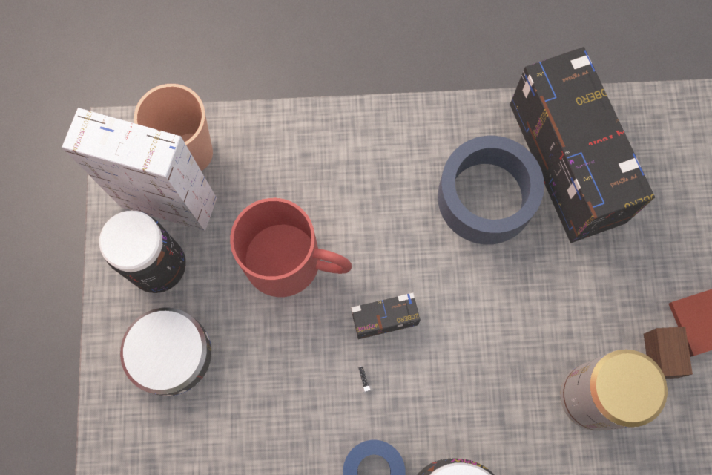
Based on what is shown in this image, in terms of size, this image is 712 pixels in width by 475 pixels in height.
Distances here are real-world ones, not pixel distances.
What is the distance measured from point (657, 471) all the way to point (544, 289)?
20.6 cm

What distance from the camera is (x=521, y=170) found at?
0.853 metres

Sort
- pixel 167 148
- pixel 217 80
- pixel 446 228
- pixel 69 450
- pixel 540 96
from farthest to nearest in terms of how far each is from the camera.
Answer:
1. pixel 217 80
2. pixel 69 450
3. pixel 446 228
4. pixel 540 96
5. pixel 167 148

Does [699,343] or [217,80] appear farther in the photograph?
[217,80]

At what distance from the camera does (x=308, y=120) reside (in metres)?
0.905

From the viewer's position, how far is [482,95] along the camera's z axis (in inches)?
35.84

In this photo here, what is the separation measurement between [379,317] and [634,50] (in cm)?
113.8

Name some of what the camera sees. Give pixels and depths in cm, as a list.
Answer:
- block [669, 351]: 79.8 cm

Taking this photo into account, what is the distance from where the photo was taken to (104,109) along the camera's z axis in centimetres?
91.2

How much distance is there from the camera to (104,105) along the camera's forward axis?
5.515ft

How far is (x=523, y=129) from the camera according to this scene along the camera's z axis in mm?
887

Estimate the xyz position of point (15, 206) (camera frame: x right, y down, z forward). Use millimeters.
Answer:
(-670, -60, 1628)

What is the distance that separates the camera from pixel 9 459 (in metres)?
1.506

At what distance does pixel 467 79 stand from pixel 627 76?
12.74 inches

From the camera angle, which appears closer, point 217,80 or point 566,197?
point 566,197

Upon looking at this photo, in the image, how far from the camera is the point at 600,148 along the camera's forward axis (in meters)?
0.794

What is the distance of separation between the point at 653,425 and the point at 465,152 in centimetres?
32.8

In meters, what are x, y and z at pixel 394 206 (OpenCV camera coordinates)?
(0.041, -0.033, 0.879)
